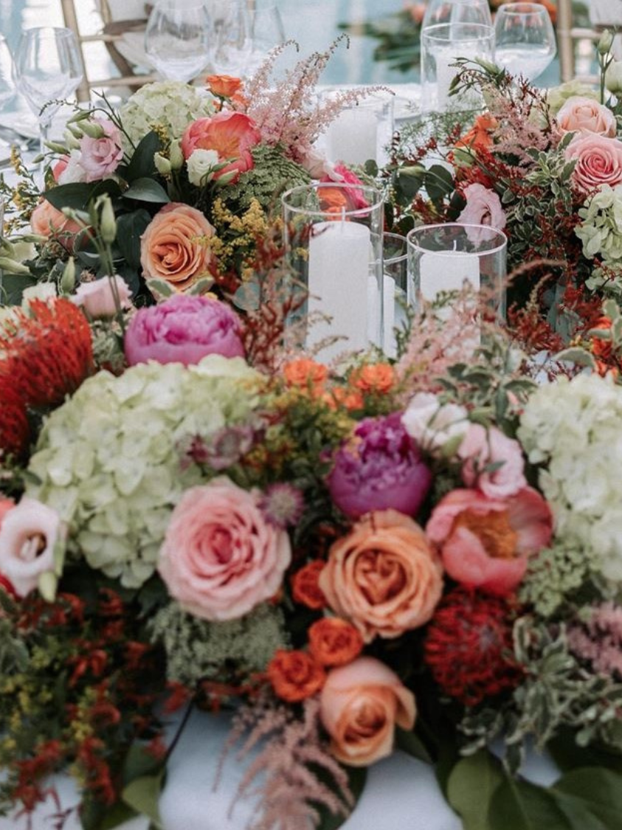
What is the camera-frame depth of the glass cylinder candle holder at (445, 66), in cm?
243.2
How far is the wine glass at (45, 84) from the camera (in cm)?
228.7
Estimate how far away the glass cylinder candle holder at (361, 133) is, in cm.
218.6
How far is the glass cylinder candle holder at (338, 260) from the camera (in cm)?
152.8
